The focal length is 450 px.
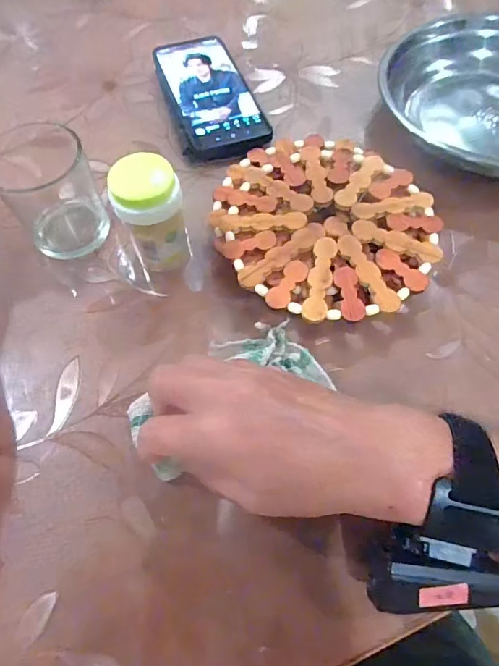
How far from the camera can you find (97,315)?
34.0 centimetres

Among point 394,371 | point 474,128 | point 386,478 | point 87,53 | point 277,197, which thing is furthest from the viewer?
point 87,53

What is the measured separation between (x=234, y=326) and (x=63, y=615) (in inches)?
8.19

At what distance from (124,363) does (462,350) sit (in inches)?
9.46

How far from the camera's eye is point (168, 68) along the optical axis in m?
0.458

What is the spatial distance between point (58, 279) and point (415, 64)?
38.1 centimetres

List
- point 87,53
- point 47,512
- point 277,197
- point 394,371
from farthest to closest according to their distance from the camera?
point 87,53 > point 277,197 > point 394,371 > point 47,512

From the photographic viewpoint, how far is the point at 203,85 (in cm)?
44.5

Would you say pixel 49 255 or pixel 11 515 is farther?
pixel 49 255

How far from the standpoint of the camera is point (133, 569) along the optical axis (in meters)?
0.268

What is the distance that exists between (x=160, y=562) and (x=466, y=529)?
171 mm

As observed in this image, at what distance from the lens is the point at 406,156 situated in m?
0.422

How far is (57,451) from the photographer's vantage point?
298 millimetres

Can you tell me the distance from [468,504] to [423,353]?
0.141 meters

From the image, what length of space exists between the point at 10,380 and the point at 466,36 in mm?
483

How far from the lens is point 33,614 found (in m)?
0.260

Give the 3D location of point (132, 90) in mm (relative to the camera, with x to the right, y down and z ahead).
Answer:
(-122, -254, 472)

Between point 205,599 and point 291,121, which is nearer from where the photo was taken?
point 205,599

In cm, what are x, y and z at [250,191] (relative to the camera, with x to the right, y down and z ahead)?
(0.1, -11.3, 36.1)

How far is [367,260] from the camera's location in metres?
0.325

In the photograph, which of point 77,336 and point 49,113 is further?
point 49,113

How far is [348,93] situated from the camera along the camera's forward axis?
0.465 metres

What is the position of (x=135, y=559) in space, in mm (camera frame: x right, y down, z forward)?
(-68, 136, 270)
